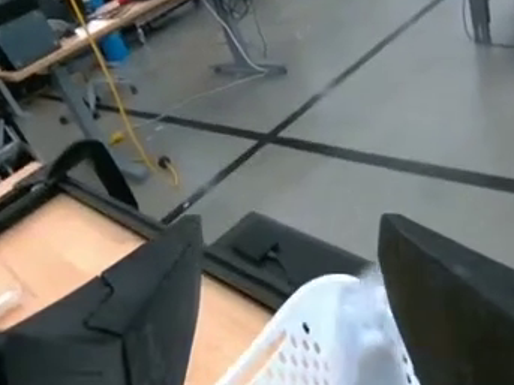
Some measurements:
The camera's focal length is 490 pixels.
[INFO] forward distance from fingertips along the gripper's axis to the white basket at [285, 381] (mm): 103
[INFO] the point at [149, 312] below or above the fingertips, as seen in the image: below
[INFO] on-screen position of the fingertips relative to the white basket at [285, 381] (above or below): above
